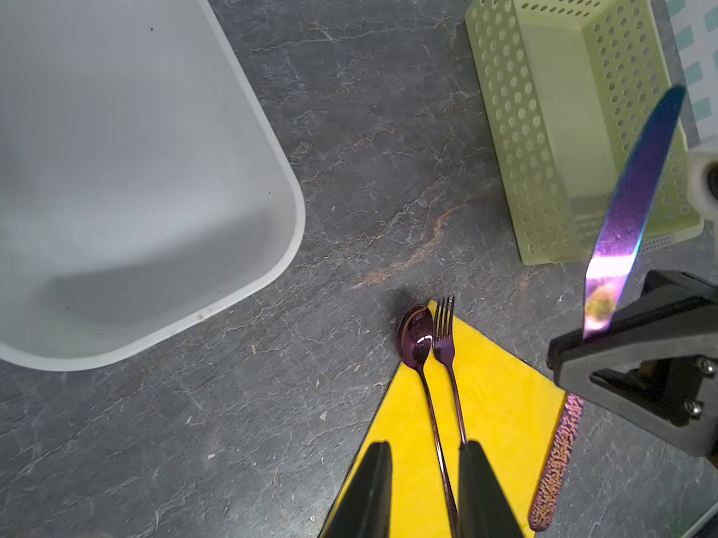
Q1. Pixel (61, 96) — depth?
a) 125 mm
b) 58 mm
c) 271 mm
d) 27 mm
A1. c)

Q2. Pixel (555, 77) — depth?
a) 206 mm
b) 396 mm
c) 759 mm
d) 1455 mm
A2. b)

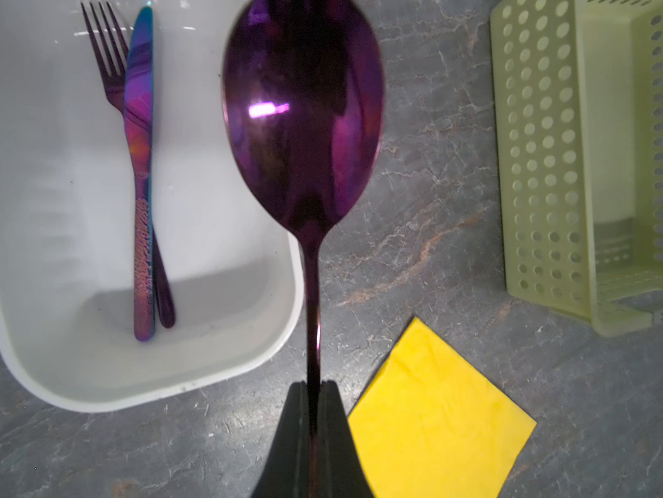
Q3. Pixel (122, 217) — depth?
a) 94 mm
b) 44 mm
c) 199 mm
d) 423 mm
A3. c)

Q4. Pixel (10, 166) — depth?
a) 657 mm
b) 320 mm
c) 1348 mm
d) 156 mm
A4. d)

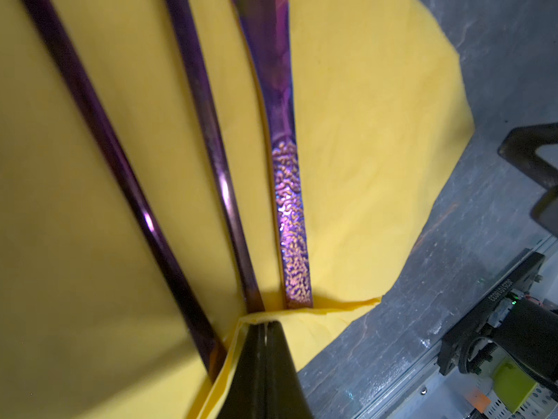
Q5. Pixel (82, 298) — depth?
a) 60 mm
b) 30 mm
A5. a)

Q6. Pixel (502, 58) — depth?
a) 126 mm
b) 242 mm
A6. a)

